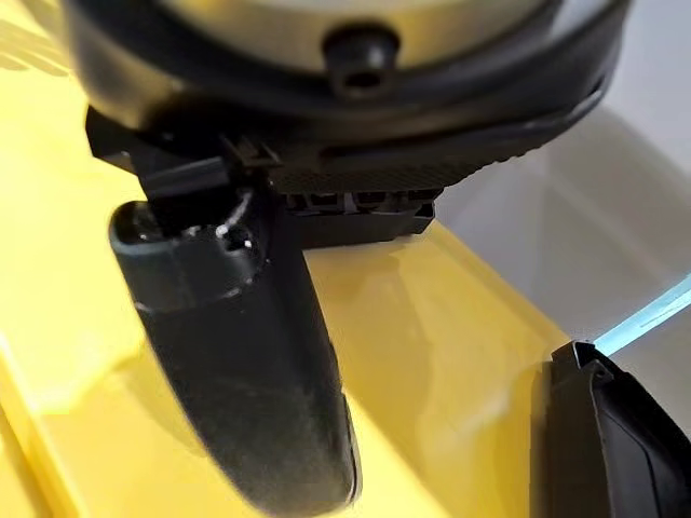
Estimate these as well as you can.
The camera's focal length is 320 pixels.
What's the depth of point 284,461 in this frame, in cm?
Close to 7 centimetres.
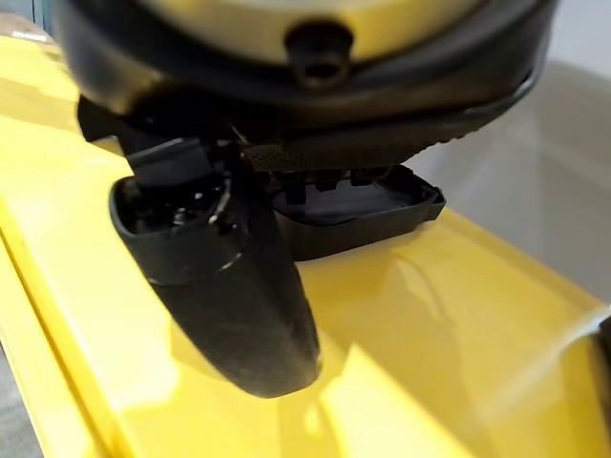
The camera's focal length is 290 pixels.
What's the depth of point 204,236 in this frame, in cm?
Close to 5 centimetres.
